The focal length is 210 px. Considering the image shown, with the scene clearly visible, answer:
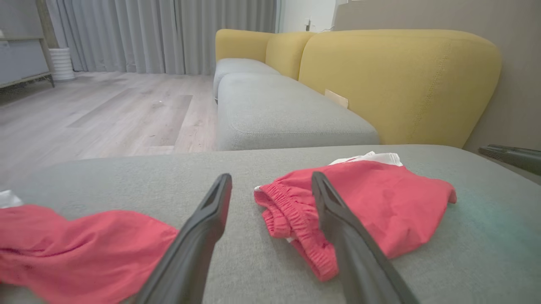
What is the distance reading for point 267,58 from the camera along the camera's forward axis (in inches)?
100.35

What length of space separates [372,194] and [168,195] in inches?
11.16

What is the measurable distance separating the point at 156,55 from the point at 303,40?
2.696 metres

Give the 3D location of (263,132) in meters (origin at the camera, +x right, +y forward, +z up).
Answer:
(-0.021, 0.634, 0.088)

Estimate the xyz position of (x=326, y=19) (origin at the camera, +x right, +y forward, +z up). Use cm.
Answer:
(49.0, 177.1, 124.2)

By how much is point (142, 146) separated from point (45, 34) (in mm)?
2489

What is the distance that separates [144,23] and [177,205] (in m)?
3.795

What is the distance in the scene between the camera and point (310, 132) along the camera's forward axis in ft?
2.177

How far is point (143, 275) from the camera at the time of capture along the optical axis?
0.579 ft

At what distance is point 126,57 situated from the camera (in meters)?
3.088

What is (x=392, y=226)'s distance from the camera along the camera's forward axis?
23.6cm

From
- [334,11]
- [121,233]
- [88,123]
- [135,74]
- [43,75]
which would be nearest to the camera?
[121,233]

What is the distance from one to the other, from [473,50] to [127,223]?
36.36 inches

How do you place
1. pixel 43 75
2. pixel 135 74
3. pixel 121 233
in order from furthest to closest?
pixel 135 74 > pixel 43 75 > pixel 121 233

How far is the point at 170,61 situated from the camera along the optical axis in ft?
10.698

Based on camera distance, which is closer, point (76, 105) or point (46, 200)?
point (46, 200)

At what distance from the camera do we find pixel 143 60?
317.4cm

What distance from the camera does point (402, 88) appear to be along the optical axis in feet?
2.296

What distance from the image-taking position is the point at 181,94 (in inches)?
87.21

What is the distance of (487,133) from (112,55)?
4244mm

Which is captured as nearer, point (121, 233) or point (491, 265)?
point (121, 233)

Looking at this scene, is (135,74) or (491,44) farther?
(135,74)

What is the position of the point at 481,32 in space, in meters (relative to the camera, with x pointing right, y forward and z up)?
(0.773, 0.700, 0.470)
